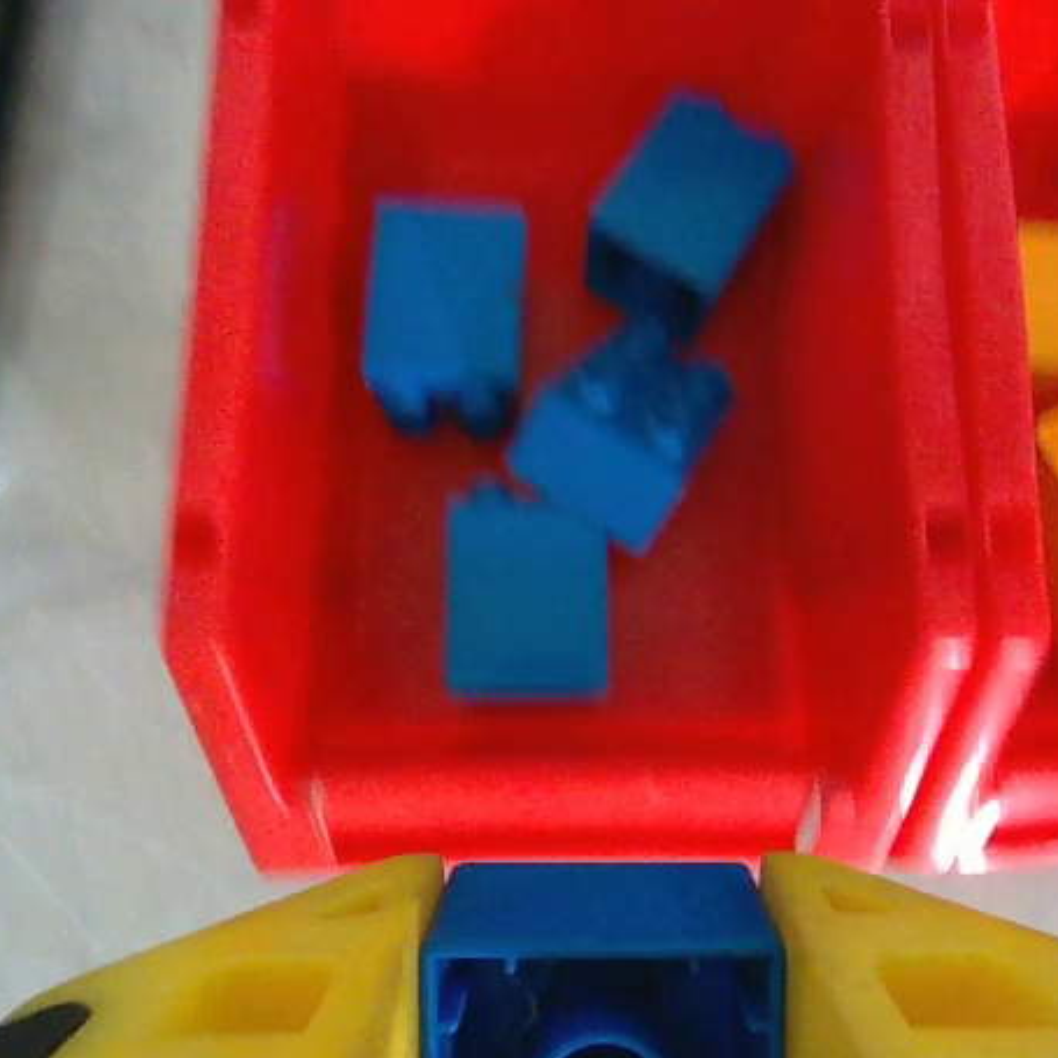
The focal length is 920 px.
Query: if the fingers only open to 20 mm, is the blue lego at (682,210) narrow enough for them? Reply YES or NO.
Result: NO
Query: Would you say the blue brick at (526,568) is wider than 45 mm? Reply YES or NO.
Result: NO
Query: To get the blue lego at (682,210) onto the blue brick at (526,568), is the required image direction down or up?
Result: down
